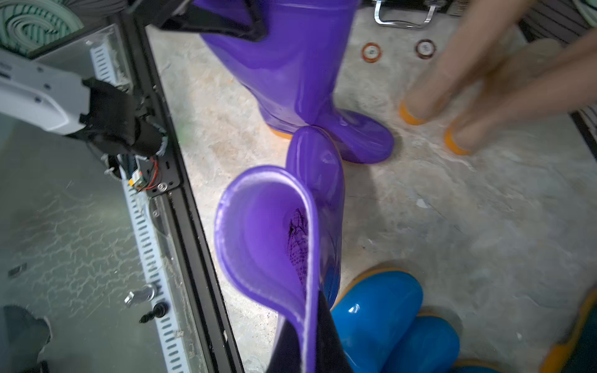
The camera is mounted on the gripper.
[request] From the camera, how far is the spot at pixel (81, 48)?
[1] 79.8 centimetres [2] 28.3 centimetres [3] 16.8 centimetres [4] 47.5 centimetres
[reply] [4]
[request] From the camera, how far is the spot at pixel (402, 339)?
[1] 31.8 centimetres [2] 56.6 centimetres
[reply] [1]
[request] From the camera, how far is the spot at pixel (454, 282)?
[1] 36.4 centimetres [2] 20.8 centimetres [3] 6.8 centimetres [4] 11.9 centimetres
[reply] [1]
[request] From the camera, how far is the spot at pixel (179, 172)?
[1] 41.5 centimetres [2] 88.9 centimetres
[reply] [1]
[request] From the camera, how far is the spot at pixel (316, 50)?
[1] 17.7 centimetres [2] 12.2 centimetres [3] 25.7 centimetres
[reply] [1]
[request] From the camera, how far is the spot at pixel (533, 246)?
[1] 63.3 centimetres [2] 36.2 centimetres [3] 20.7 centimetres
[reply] [2]
